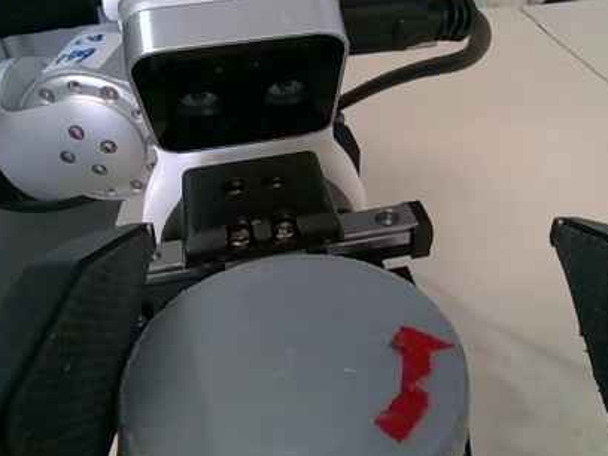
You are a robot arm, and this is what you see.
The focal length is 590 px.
- Does the camera see the spot at pixel column 176, row 197 from a shorter distance than the spot at pixel column 188, row 362?
- No.
- Estimate how far from the lens the spot at pixel column 249, row 228 is.
- 135 mm.
- i need the depth for the spot at pixel column 54, row 116
- 209 mm.
- Of the spot at pixel column 356, row 364 and the spot at pixel column 194, row 131, is the latter farther from the camera?
- Yes.
- Give the depth of the spot at pixel column 313, row 52 relative to the camera.
- 114 mm.
- Compute the norm of the vector from the spot at pixel column 194, row 131 to the spot at pixel column 176, row 197.
- 35 mm.
- Calculate the distance from the spot at pixel column 249, row 228 to the spot at pixel column 188, row 362.
- 56 mm.
- distance from the spot at pixel column 356, row 364 to the spot at pixel column 54, row 116?
- 174 mm.
